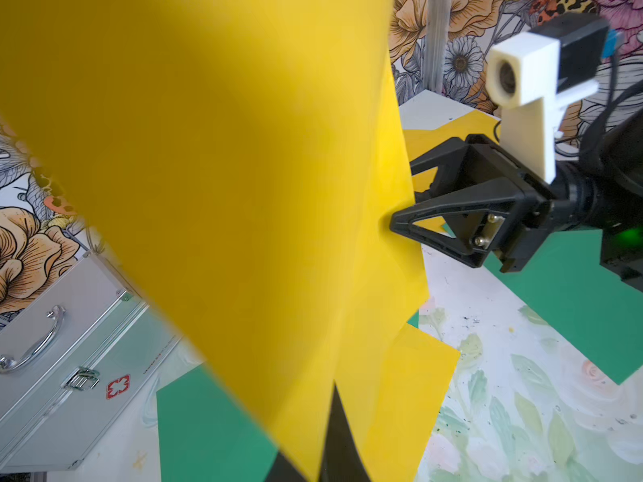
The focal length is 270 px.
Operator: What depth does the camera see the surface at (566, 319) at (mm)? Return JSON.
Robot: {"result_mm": 393}
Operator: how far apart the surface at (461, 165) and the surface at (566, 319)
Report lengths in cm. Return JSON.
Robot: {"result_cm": 32.4}
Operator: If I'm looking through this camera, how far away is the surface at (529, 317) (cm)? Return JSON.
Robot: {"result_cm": 40.5}
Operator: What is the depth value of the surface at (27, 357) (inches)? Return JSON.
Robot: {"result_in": 14.8}
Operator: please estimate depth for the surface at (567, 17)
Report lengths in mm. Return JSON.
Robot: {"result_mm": 155}
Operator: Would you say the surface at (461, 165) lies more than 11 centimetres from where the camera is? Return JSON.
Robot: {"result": true}
